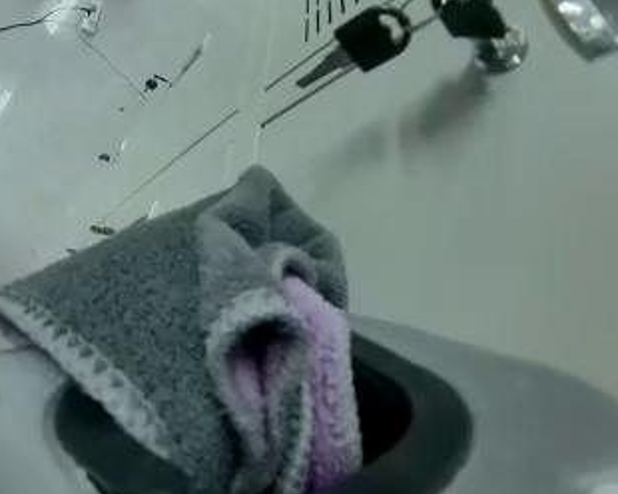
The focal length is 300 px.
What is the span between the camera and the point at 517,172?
3.17 inches

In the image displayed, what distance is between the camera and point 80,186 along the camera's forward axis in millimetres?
840

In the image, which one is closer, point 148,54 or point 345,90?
point 345,90

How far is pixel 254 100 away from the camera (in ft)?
0.670

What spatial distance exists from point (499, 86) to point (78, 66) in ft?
4.424

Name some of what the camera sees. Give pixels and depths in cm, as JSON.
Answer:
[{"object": "cloth", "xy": [208, 329], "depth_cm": 6.9}]

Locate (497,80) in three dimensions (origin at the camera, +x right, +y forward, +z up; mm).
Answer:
(67, 86, 52)

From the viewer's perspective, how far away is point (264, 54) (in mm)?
212

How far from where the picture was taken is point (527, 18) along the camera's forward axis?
76mm

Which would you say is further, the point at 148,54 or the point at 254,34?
the point at 148,54

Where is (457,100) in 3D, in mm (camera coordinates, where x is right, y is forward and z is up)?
(56, 96, 50)

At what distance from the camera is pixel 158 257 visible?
0.075 metres

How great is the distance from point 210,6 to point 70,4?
33.39 inches

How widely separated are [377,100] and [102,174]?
0.952 metres

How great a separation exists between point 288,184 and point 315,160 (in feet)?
0.068

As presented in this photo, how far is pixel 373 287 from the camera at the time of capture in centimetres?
11.0

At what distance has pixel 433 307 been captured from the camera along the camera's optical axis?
9.4 centimetres

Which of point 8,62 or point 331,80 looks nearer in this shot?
point 331,80
